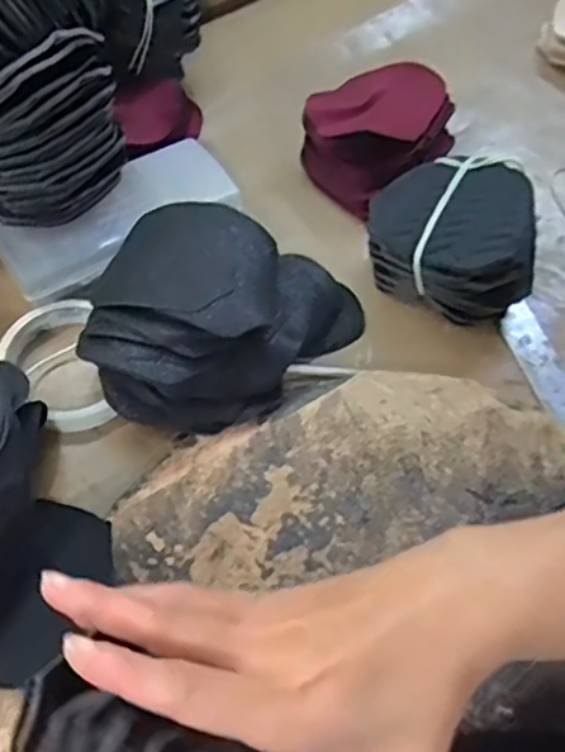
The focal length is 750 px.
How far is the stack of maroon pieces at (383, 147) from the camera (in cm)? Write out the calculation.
Edges: (310, 182), (439, 75)
Real span: about 12.7 cm
Span in pixels = sqrt((439 - 310)^2 + (182 - 75)^2) = 168 px
Distance = focal length * real span / span in pixels = 750 * 12.7 / 168 = 56.7 cm
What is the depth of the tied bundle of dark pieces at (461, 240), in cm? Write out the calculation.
Edges: (368, 236), (537, 236)
Real span: about 11.2 cm
Span in pixels = 537 - 368 = 169 px
Distance = focal length * real span / span in pixels = 750 * 11.2 / 169 = 49.7 cm
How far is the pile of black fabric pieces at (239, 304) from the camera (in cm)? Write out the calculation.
Edges: (141, 216), (340, 350)
Real span: about 14.8 cm
Span in pixels = sqrt((340 - 141)^2 + (350 - 216)^2) = 240 px
Distance = focal length * real span / span in pixels = 750 * 14.8 / 240 = 46.2 cm
